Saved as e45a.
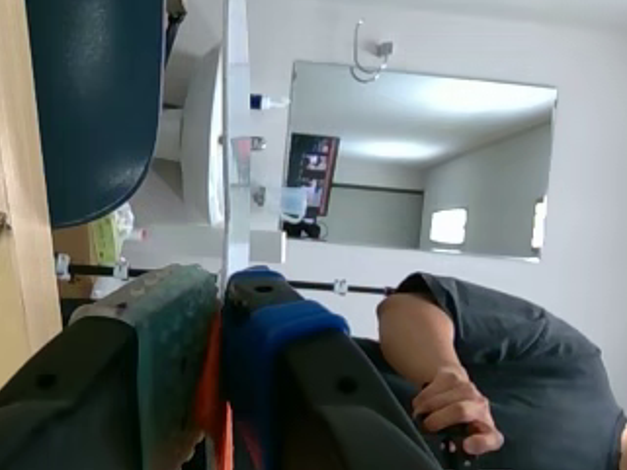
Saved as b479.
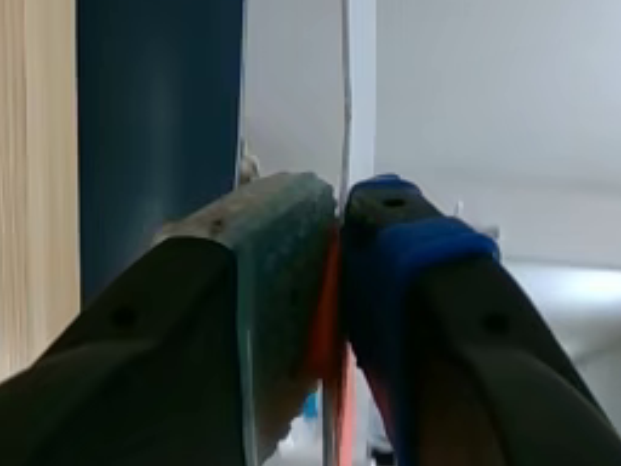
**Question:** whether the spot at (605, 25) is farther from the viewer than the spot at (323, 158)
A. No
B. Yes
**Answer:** A

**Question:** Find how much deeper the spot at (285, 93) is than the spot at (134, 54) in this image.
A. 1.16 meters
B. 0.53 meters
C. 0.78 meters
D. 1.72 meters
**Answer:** D

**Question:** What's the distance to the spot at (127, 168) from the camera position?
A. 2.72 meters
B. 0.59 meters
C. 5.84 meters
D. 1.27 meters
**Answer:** B

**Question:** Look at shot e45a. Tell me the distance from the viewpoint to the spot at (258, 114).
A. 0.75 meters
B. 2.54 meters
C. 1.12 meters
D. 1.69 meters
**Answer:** B

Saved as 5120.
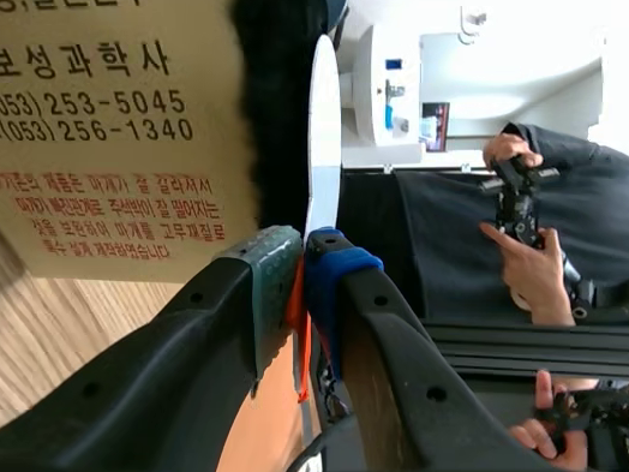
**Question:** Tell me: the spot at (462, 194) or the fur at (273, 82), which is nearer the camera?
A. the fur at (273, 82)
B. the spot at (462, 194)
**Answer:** A

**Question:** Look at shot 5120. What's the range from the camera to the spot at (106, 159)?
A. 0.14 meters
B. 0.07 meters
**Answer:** A

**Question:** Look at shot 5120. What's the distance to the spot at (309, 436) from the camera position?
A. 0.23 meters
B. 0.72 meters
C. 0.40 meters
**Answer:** B

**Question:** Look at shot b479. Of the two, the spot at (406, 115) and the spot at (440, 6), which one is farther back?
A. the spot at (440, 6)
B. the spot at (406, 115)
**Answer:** B

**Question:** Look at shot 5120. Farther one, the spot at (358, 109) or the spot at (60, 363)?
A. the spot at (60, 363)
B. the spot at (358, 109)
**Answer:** B

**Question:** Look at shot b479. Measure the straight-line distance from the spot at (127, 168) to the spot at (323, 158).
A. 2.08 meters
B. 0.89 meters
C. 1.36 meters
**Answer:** A

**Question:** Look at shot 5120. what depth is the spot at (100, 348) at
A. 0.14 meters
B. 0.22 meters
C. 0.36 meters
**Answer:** B

